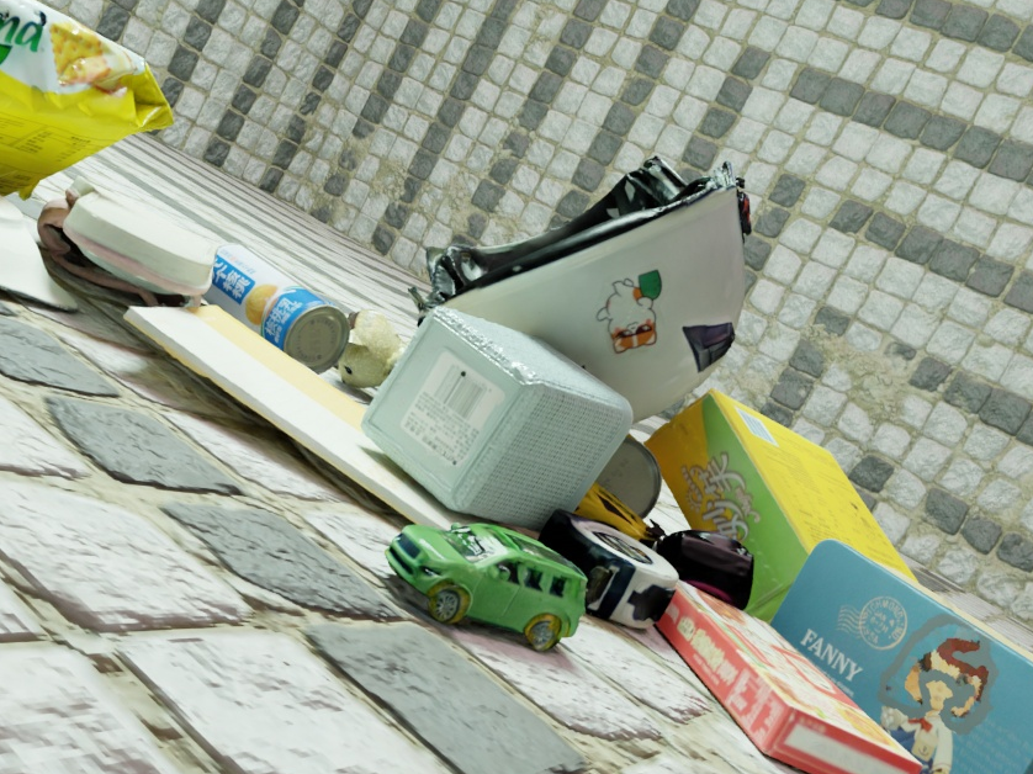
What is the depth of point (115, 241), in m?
0.679
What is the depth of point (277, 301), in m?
0.780
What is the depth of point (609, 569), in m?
0.571
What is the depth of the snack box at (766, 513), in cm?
83.6
